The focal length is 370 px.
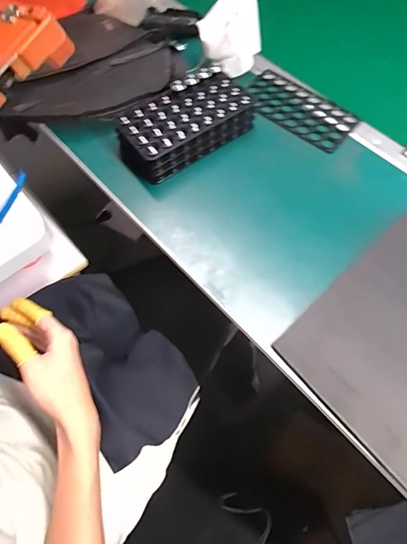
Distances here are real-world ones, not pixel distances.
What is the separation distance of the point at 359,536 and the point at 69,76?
3.324ft

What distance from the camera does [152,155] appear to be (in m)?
0.48

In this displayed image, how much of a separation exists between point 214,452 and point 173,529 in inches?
10.82

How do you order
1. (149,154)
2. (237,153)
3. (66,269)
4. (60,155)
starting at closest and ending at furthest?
1. (149,154)
2. (237,153)
3. (66,269)
4. (60,155)

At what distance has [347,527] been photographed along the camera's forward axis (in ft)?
2.59

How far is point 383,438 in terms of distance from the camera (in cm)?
39.1

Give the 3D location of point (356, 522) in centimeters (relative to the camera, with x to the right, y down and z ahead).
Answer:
(31.5, 50.1, 79.3)

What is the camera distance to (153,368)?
1.936 feet

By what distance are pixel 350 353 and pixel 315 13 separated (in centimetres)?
91.0

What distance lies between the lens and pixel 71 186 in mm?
1171

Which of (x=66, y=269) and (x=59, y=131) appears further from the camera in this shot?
(x=66, y=269)

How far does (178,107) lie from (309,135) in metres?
0.21

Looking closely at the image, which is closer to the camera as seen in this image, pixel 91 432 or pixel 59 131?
pixel 91 432

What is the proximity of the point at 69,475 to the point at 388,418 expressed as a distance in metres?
0.34

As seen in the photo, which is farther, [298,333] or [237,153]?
[237,153]

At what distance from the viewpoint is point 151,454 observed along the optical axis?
56.2cm

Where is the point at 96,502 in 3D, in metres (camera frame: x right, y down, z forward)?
(-0.110, 0.234, 0.420)

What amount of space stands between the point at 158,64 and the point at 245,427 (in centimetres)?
89.2

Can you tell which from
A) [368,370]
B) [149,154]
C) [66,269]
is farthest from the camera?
[66,269]

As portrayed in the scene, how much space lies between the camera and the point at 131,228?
1.37 m

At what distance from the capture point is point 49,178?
1072mm

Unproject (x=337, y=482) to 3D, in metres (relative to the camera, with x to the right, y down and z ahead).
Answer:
(0.295, 0.452, 0.847)

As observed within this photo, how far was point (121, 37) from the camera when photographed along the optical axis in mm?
610
